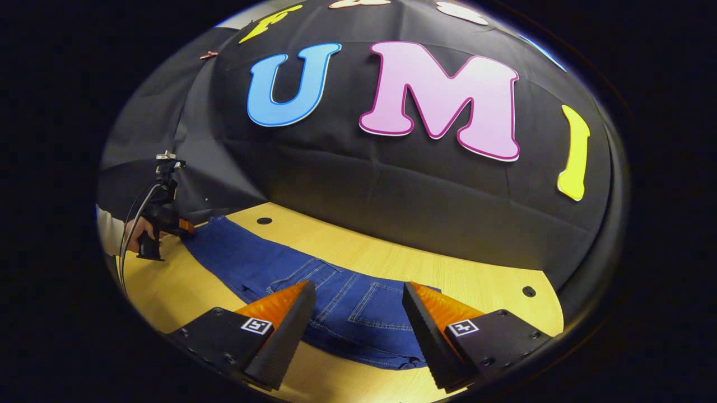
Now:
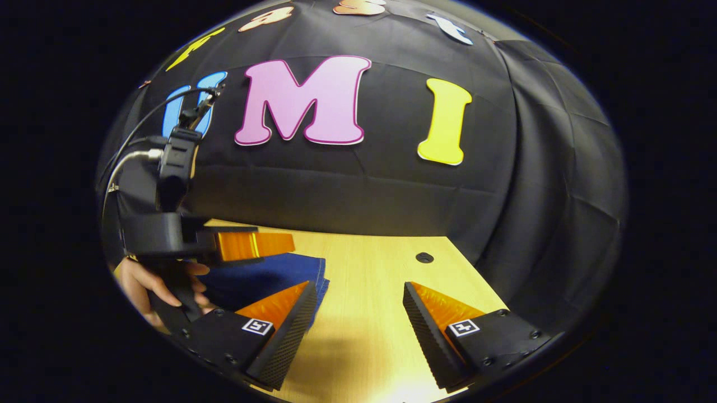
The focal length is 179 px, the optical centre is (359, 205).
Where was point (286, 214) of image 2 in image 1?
[404, 226]
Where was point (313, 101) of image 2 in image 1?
[469, 99]
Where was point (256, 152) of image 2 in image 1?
[387, 145]
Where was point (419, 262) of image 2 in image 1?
[524, 296]
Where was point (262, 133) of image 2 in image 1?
[402, 123]
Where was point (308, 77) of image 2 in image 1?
[459, 71]
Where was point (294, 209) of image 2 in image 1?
[417, 223]
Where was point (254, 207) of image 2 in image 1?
[362, 211]
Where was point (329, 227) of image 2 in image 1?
[447, 248]
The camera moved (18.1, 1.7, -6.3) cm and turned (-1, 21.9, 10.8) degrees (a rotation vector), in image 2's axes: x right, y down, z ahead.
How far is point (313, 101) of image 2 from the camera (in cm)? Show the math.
In image 1: (469, 99)
Lens distortion: too large to triangulate
Depth ≈ 36.9 cm
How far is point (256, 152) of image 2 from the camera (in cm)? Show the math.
In image 1: (387, 145)
Lens distortion: too large to triangulate
Depth ≈ 42.0 cm
